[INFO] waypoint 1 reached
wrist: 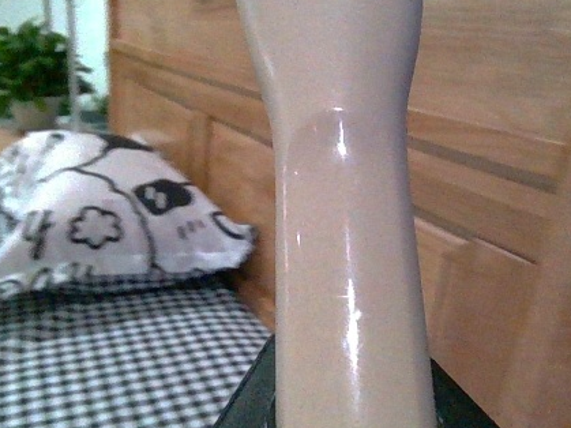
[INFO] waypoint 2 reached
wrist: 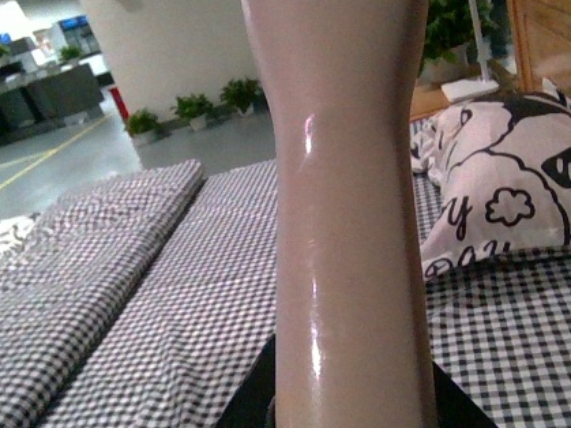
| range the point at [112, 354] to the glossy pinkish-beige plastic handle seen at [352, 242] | 39.0 inches |
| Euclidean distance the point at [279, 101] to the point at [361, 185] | 1.0 inches |
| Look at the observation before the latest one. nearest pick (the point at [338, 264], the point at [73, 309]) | the point at [338, 264] |
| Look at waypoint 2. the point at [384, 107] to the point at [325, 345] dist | 1.6 inches |
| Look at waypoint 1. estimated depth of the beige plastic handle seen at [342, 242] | 3.4 inches |
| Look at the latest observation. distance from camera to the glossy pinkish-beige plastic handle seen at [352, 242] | 3.2 inches |
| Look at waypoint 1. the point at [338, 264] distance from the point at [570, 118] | 13.3 inches |
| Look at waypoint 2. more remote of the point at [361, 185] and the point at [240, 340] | the point at [240, 340] |
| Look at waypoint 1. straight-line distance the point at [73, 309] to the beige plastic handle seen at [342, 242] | 30.5 inches |
